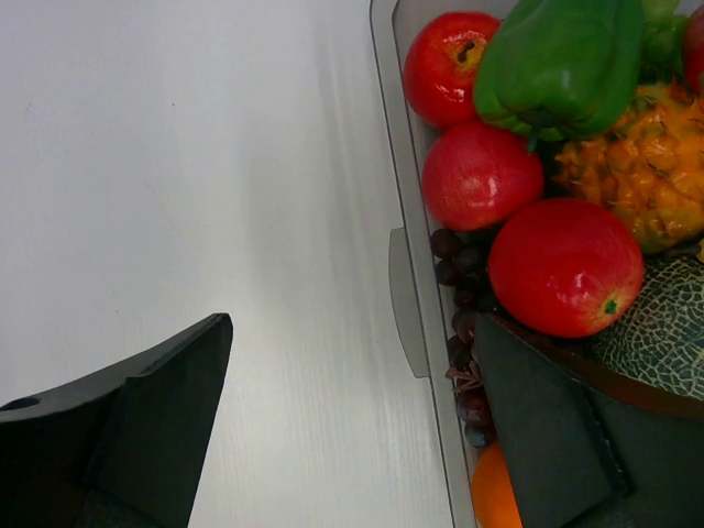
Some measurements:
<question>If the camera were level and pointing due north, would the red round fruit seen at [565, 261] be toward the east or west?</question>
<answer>east</answer>
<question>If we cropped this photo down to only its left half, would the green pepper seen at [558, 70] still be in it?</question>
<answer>no</answer>
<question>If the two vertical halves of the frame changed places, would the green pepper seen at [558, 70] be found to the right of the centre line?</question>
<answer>no</answer>
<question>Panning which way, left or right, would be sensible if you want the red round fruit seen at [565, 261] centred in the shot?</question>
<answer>right</answer>
